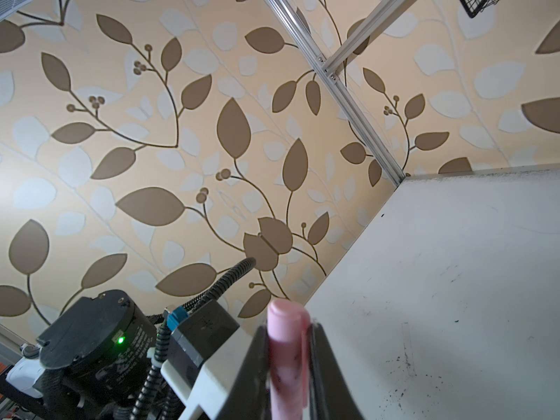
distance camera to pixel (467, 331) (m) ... 0.347
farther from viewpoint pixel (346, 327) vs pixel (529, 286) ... pixel (346, 327)
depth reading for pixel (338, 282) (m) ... 0.644
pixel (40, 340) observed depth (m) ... 0.181
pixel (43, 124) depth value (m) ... 0.554
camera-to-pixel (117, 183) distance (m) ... 0.602
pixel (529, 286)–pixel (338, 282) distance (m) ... 0.381
